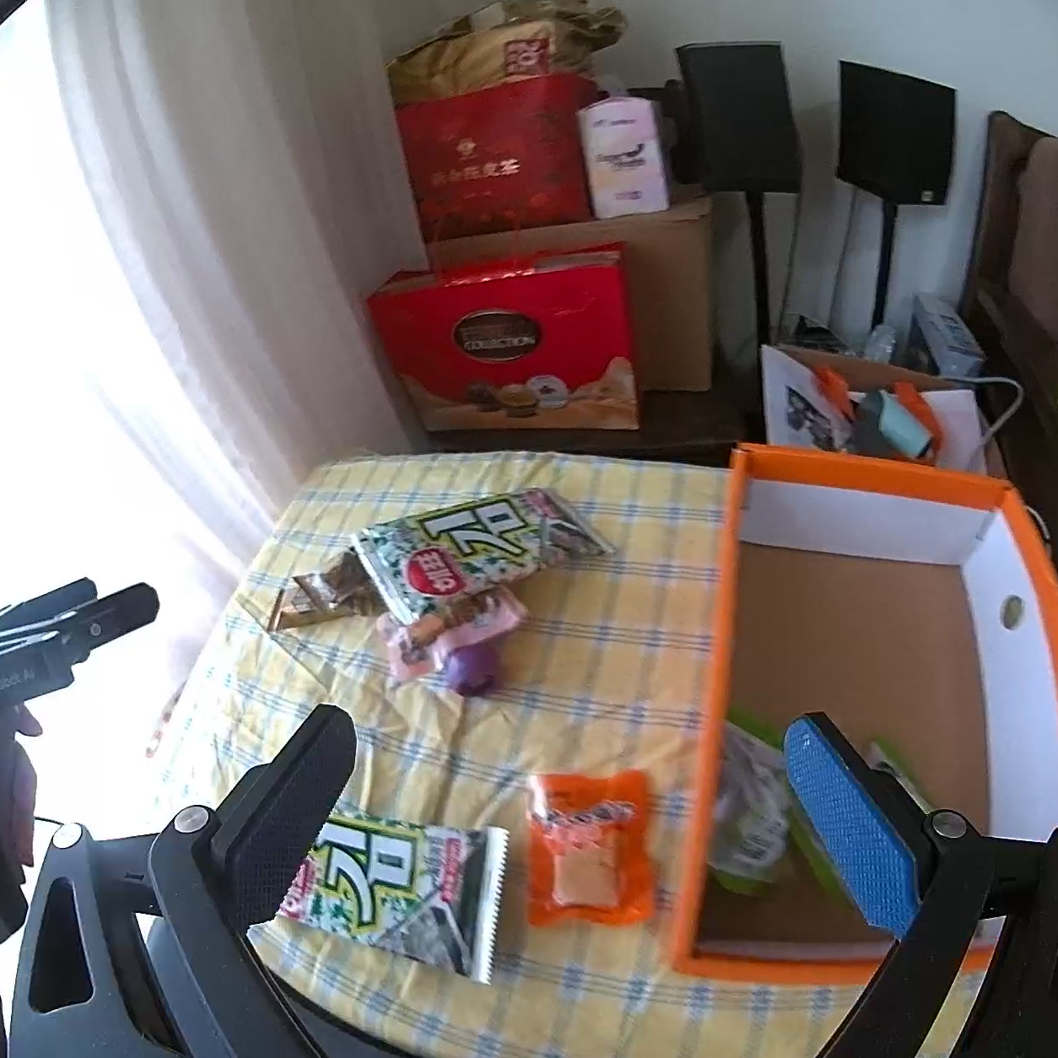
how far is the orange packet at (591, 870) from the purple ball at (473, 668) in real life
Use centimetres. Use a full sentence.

distance from the purple ball at (473, 668) to the orange packet at (591, 870) is roughly 11.9 centimetres

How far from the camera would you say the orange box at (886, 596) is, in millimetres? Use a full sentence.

The camera is separated from the orange box at (886, 596) by 271 millimetres.

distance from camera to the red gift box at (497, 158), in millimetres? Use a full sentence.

The camera sees the red gift box at (497, 158) at a depth of 485 millimetres.

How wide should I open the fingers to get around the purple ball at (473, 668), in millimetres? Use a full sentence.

Width-wise, the purple ball at (473, 668) comes in at 30 millimetres.

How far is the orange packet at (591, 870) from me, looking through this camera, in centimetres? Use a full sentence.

The orange packet at (591, 870) is at a depth of 20.6 centimetres.

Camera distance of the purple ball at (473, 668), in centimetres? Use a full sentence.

Measured from the camera, the purple ball at (473, 668) is 26.6 centimetres away.

